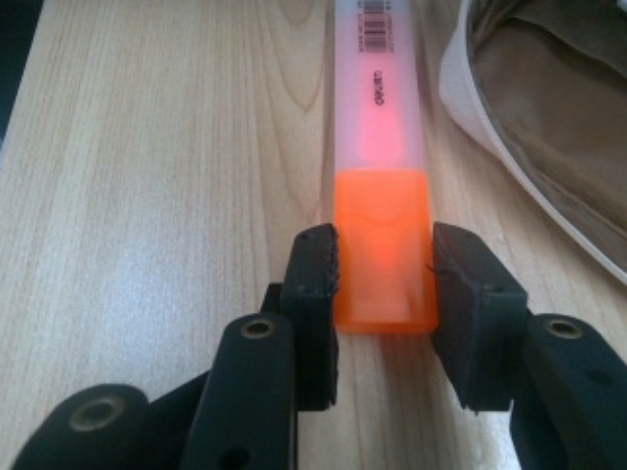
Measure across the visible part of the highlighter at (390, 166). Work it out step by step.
Real size ≈ 2.0 cm
Edge pixels: (336, 166), (424, 166)
Size in pixels = 424 - 336 = 88 px
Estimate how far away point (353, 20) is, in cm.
13.5
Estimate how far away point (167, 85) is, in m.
0.14
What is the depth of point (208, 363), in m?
0.11
